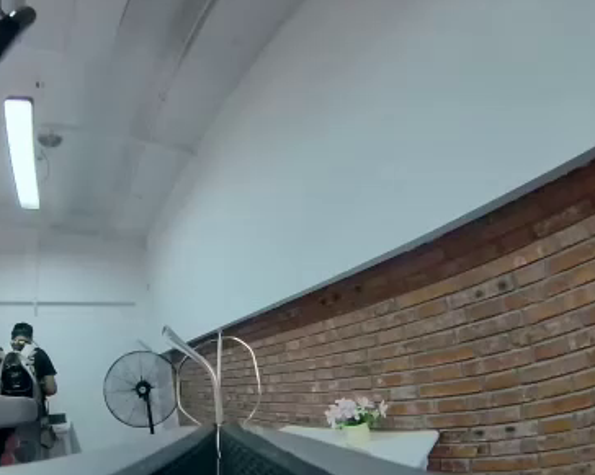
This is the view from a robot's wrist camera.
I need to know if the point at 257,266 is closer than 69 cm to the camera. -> No
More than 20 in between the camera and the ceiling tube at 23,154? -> Yes
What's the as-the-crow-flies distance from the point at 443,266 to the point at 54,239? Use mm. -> Best guess: 3696 mm.
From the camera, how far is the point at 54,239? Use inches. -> Estimated at 85.0 in.
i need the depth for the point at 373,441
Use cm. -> It's about 76.7 cm away.
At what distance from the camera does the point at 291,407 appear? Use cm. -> Around 117.8 cm.
